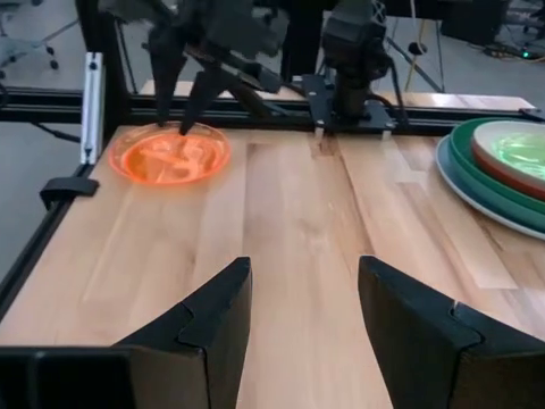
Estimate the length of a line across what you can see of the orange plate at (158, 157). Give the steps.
True size ≈ 15.7 cm
Edges: (108, 153), (229, 153)
Size in pixels = 229 - 108 = 121 px
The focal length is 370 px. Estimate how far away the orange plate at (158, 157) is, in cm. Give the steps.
Distance from the camera = focal length · true size / size in pixels = 370 · 15.7 / 121 = 48.0 cm
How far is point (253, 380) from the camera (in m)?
0.272
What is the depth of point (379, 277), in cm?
9.1
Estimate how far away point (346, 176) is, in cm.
48.2
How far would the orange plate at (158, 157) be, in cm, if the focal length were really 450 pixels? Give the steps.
Distance from the camera = focal length · true size / size in pixels = 450 · 15.7 / 121 = 58.4 cm
